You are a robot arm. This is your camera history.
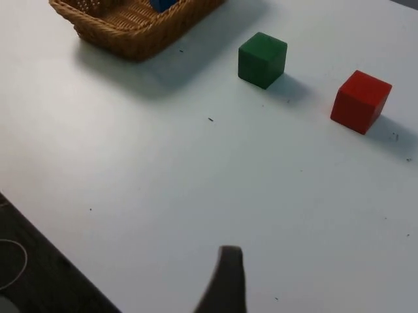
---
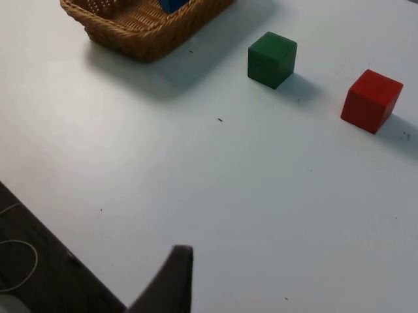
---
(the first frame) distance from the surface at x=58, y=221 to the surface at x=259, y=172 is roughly twenty-four centimetres
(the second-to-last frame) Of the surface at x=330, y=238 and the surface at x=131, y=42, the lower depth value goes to the surface at x=330, y=238.
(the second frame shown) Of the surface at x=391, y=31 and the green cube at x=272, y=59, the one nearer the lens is the green cube at x=272, y=59.
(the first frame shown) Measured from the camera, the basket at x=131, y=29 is fifty-five centimetres away.
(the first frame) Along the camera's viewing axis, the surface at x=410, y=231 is forty-three centimetres out.
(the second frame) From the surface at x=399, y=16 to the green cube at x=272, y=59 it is twenty-nine centimetres.
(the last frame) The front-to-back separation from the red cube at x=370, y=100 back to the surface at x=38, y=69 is fourteen centimetres.
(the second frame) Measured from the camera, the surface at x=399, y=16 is sixty-seven centimetres away.
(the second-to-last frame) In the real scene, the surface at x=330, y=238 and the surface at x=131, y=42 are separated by thirty-seven centimetres, point to point.
